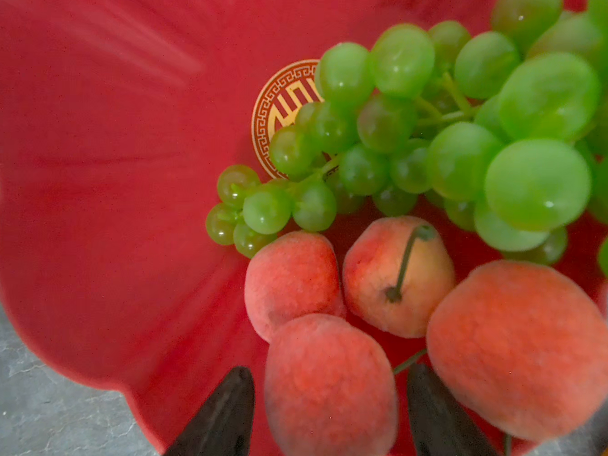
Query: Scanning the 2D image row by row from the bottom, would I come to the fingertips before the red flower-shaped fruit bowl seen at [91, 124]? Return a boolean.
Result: true
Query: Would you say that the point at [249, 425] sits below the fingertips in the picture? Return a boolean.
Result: true
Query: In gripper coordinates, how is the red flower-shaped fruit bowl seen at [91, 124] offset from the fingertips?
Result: 4.1 in to the left, 2.2 in up and 3.1 in forward
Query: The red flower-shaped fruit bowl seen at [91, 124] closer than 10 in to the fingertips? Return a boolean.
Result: true
